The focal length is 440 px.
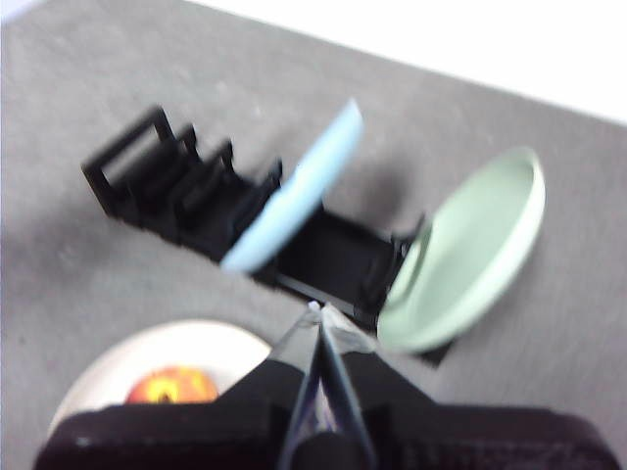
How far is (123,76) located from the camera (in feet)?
2.186

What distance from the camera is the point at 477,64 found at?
0.682m

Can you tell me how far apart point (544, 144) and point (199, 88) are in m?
0.497

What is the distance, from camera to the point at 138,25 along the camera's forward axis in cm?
75.6

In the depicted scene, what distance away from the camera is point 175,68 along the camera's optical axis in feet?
2.250

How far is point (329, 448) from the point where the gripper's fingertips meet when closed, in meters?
0.061

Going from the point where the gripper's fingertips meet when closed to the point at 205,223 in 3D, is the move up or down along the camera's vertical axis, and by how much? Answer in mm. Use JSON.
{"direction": "up", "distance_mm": 37}

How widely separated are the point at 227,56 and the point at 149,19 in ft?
0.604

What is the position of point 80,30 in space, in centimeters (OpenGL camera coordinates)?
(-40.2, 34.0, -74.1)

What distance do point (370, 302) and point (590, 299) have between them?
23.7 cm

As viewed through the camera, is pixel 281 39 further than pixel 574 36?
Yes

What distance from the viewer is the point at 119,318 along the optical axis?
43.3cm

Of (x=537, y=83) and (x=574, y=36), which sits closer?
(x=574, y=36)

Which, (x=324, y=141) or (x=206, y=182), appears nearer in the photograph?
(x=324, y=141)

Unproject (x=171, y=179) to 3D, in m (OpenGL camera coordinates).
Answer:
(-0.171, 0.062, -0.507)

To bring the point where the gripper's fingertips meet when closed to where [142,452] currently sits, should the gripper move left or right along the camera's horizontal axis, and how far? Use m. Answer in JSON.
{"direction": "left", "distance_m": 0.021}

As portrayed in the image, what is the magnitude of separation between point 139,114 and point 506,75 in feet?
1.779

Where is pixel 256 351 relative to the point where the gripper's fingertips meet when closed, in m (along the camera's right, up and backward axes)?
(-0.058, -0.079, -0.262)

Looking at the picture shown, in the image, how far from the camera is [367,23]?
2.326 feet

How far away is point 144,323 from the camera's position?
1.416 ft

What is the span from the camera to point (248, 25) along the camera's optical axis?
30.33 inches

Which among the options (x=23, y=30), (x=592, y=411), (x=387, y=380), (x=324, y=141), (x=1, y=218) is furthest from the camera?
(x=23, y=30)

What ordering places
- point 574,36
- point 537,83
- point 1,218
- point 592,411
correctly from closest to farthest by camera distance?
point 592,411
point 1,218
point 574,36
point 537,83

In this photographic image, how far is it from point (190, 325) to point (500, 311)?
0.306 m

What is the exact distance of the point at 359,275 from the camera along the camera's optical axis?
468 millimetres

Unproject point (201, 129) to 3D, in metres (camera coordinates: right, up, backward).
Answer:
(-0.163, 0.142, -0.603)

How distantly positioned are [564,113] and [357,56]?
329mm
